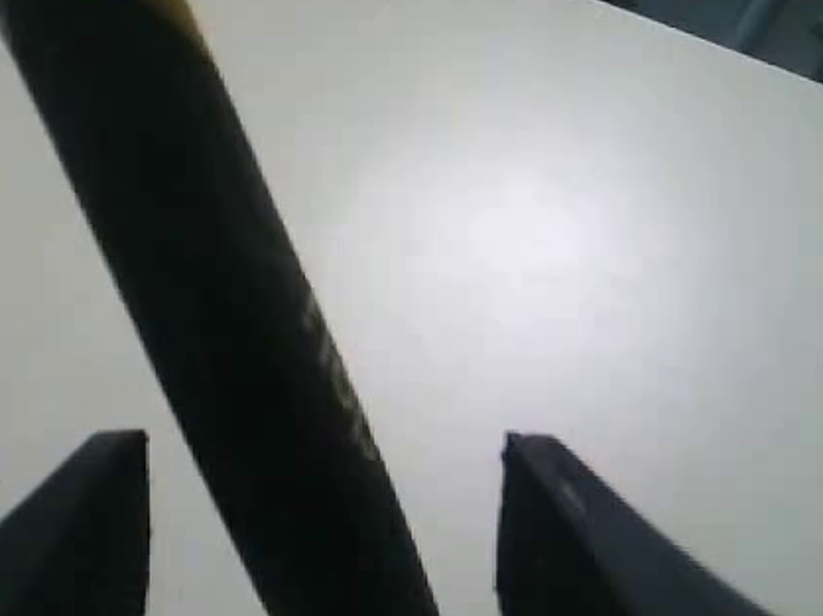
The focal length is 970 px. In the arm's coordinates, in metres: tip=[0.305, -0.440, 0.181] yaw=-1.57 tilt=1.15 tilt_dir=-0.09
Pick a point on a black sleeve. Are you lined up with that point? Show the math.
Black sleeve: at (231, 327)
Spot straight below the gripper: below the picture
Gap right in the picture ≈ -0.018 m
Gap up in the picture ≈ -0.006 m (measured parallel to the ground, though from here the point appears above the landing spot)
Picture right, in the arm's axes = (cos(yaw), sin(yaw)) = (cos(-1.57), sin(-1.57)) = (0.001, -1.000)
Picture up, in the arm's axes = (-sin(yaw), cos(yaw)) = (1.000, 0.001)
Move = gap right · picture right + gap up · picture up = -0.018 · (0.001, -1.000) + (-0.006) · (1.000, 0.001) = (-0.006, 0.018) m
New position = tip + move = (0.305, -0.440) + (-0.006, 0.018) = (0.299, -0.422) m
Length of the move = √((-0.006)² + 0.018²) = 0.019 m
Lined up (within 0.02 m)? 0.019 < 0.02, so yes
